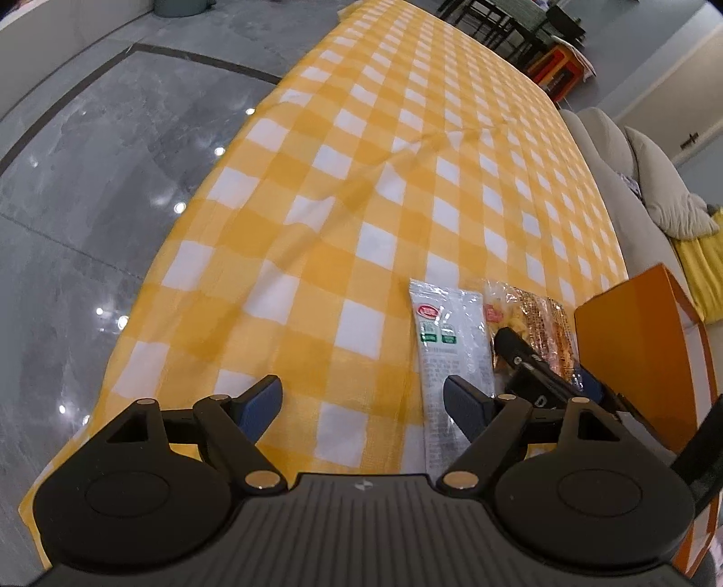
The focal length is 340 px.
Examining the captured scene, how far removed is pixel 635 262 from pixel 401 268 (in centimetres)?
73.2

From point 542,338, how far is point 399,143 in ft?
0.68

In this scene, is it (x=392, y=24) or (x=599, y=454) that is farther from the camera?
(x=392, y=24)

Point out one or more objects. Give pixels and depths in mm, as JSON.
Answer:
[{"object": "grey tiled floor", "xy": [91, 158], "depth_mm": 535}, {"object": "golden packet", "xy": [538, 316], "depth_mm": 226}]

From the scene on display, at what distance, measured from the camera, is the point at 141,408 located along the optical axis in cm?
8.0

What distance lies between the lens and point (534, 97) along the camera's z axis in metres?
0.64

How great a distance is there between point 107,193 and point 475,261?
2.339 feet

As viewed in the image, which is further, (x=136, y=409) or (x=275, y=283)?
(x=275, y=283)

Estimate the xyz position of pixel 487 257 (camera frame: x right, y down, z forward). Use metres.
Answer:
(0.106, -0.038, 0.270)

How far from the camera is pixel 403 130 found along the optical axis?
0.980ft

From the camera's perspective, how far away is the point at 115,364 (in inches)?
5.15

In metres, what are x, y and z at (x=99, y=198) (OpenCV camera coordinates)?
(-0.551, -0.217, 0.521)

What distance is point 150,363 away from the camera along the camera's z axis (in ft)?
0.44

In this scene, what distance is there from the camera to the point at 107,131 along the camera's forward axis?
22.57 inches

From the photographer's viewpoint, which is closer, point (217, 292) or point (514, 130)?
point (217, 292)

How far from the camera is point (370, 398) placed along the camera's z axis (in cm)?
17.8

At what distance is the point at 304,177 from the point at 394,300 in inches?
4.17

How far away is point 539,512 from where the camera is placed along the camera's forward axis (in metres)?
0.04
